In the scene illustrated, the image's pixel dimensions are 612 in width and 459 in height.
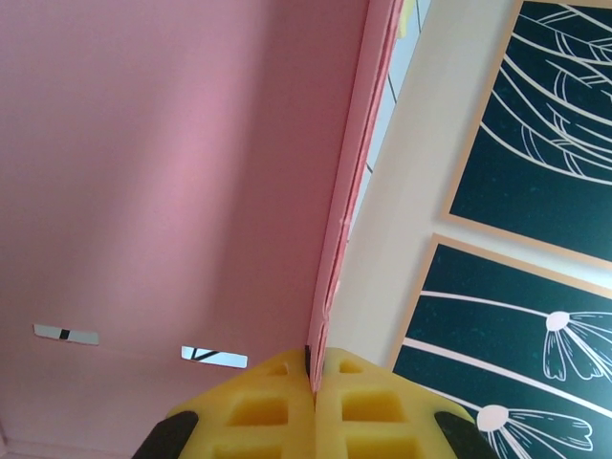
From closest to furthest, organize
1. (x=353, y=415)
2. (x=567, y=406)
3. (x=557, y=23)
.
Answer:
(x=353, y=415) < (x=567, y=406) < (x=557, y=23)

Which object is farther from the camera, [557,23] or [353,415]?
[557,23]

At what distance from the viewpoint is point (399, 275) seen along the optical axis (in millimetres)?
534

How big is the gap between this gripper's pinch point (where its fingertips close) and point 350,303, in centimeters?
46.9

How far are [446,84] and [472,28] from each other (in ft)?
0.28

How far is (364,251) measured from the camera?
55.1cm

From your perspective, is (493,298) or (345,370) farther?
(493,298)

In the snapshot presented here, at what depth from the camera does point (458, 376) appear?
0.50 meters

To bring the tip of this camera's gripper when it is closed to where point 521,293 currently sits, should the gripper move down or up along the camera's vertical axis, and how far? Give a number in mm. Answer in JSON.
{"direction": "down", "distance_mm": 42}

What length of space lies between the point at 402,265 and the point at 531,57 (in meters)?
0.33

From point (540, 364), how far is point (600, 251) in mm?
158

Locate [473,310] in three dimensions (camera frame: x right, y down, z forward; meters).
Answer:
(0.223, 0.102, 0.500)

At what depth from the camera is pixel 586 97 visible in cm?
47.7

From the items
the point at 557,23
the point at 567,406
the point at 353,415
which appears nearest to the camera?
the point at 353,415

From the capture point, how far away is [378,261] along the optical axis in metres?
0.54

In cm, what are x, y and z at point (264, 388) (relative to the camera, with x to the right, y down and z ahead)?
(-0.8, 3.0, 7.2)

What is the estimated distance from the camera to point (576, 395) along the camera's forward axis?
0.46 m

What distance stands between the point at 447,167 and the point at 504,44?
0.18m

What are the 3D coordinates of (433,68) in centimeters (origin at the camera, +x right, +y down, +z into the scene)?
(18.4, -23.7, 54.0)

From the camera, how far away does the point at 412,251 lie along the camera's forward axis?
1.741 feet

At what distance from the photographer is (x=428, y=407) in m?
0.06

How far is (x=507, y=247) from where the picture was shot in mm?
493

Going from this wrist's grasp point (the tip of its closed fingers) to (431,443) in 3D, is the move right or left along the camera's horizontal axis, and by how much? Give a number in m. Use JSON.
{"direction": "right", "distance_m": 0.017}

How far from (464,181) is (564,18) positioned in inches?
9.65

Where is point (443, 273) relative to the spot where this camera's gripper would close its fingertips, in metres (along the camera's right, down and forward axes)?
(0.186, 0.020, 0.423)

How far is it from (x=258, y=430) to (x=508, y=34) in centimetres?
61.5

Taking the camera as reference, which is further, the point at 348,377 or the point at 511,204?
the point at 511,204
